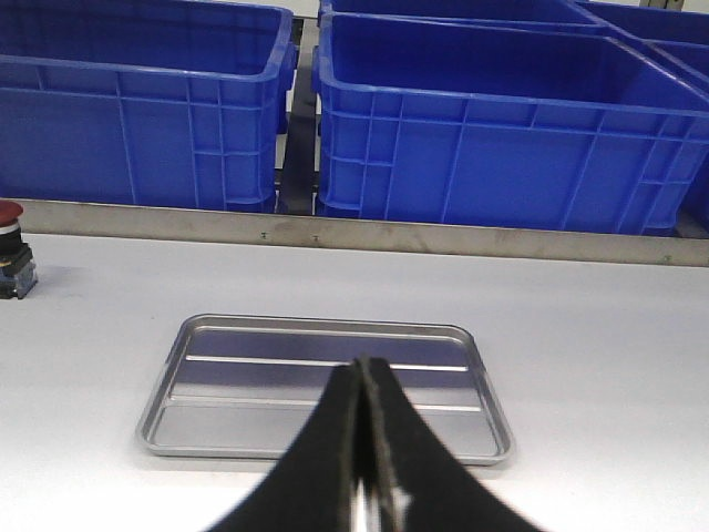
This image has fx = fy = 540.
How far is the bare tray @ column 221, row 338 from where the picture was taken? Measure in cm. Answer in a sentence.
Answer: Seen from the camera, the bare tray @ column 221, row 338 lies at a depth of 42.2 cm.
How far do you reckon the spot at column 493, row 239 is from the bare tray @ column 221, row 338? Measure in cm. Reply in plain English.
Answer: Straight-line distance, the spot at column 493, row 239 to the bare tray @ column 221, row 338: 29.4 cm.
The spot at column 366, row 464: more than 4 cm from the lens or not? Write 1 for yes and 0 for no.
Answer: 1
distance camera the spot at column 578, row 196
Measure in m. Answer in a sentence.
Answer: The depth of the spot at column 578, row 196 is 0.551 m.
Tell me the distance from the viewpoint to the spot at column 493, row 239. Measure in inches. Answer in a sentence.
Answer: The distance between the lens and the spot at column 493, row 239 is 22.1 in.
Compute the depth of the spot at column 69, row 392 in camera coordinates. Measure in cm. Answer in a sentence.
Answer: The depth of the spot at column 69, row 392 is 37.2 cm.
